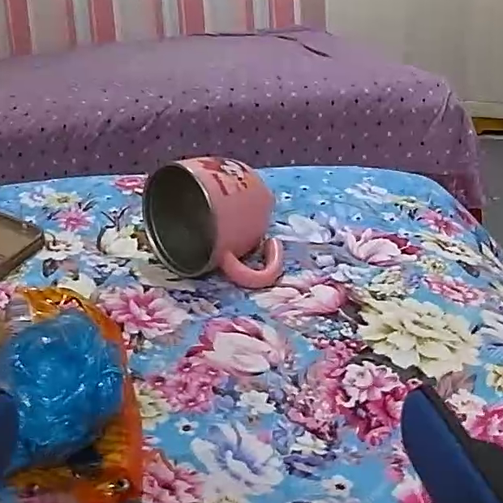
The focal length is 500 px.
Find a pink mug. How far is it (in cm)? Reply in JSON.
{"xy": [212, 214], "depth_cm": 30.4}
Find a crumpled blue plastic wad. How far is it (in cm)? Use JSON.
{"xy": [59, 389], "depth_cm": 18.9}
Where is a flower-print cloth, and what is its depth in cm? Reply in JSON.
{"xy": [408, 331], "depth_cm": 25.8}
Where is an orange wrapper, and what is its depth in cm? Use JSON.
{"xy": [83, 482], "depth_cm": 18.8}
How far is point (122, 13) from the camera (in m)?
2.650
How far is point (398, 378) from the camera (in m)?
0.233
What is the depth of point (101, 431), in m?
0.201
